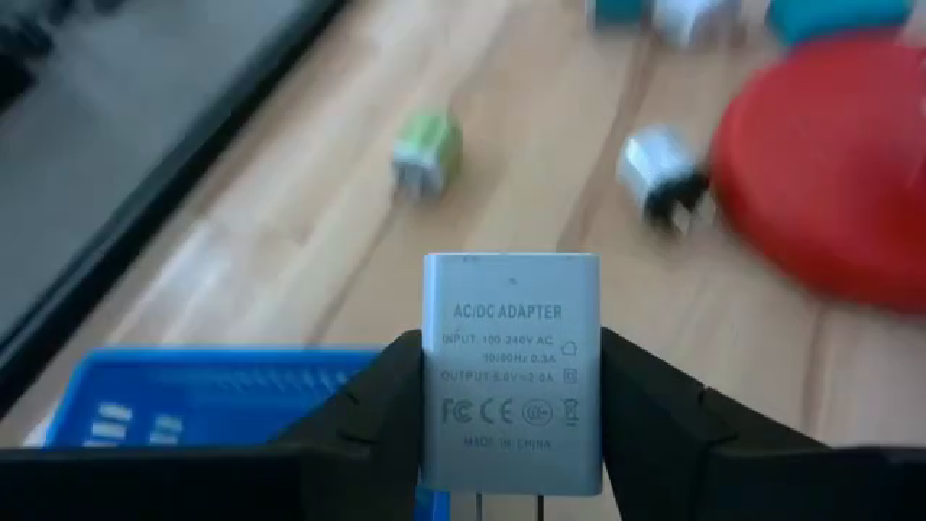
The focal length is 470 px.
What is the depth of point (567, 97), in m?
0.286
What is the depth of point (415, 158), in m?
0.242
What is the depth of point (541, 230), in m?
0.244
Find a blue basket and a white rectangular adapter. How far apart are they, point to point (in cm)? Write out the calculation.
Blue basket: at (159, 397), depth: about 20.3 cm
White rectangular adapter: at (512, 313), depth: about 9.3 cm
Difference in the image plane: about 15.2 cm
Depth difference = 20.3 - 9.3 = 11.0 cm
Total distance = sqrt(difference in the image plane^2 + depth difference^2) = sqrt(15.2^2 + 11.0^2) = 18.8 cm
